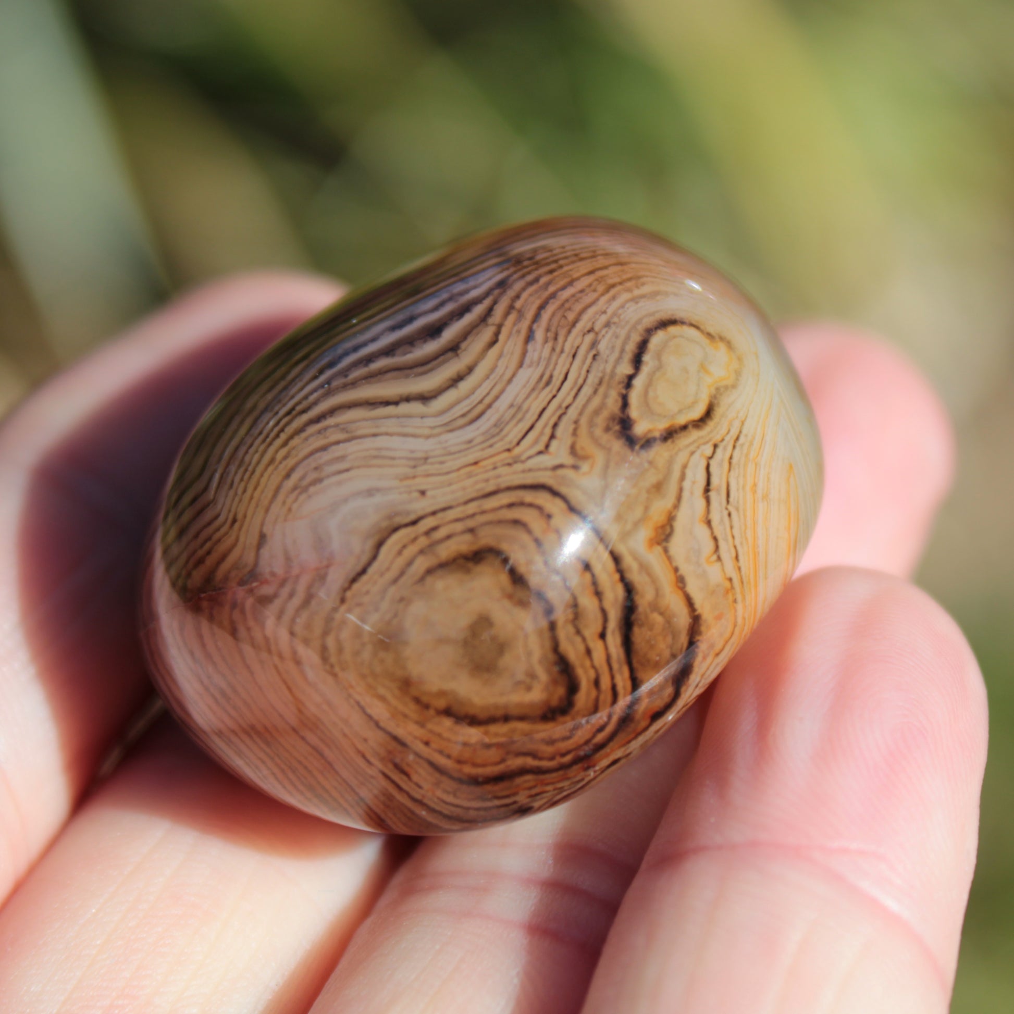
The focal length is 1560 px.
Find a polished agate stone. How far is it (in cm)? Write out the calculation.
Pixel: (483, 528)
Opposite edges: (184, 721), (771, 336)
Size in pixels = √((771 - 184)² + (721 - 336)²) = 702 px
Real size ≈ 4.2 cm
Distance from the camera = focal length · real size / size in pixels = 1560 · 4.2 / 702 = 9.3 cm
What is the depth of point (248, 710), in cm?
9.5
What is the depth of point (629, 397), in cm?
9.3
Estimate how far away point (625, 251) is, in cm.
10.1
